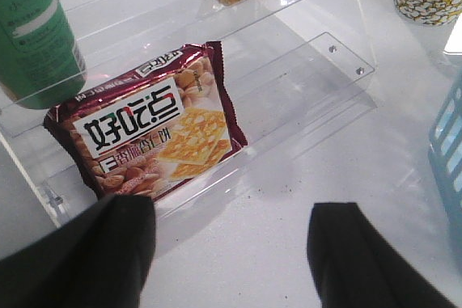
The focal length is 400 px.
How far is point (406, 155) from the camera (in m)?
0.413
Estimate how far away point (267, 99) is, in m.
0.457
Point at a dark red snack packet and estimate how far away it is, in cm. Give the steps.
Location: (141, 133)
Opposite edges: (77, 165), (228, 95)
Apparent size = √((228 − 77)² + (165 − 95)²) = 166 px
True size ≈ 13.7 cm
Distance = focal length × true size ÷ apparent size = 400 × 13.7 ÷ 166 = 33.0 cm
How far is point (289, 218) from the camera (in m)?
0.371
